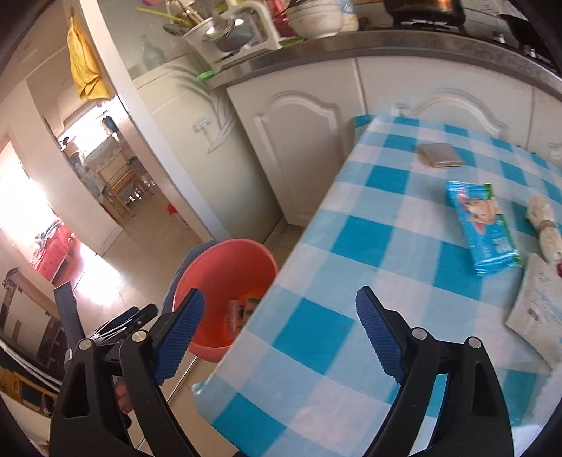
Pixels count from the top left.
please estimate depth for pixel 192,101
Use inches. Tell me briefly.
Pixel 192,101 has a depth from the camera of 22.1 inches.
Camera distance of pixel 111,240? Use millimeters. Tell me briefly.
Looking through the camera, pixel 111,240 is about 1906 millimeters away.
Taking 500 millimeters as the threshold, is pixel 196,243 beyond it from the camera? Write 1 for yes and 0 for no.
1
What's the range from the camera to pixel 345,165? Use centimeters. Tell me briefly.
The distance between the lens and pixel 345,165 is 31.3 centimeters.
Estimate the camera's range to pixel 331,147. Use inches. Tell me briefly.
The z-distance from the camera to pixel 331,147 is 21.6 inches.
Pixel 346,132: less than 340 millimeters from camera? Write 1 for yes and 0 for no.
0
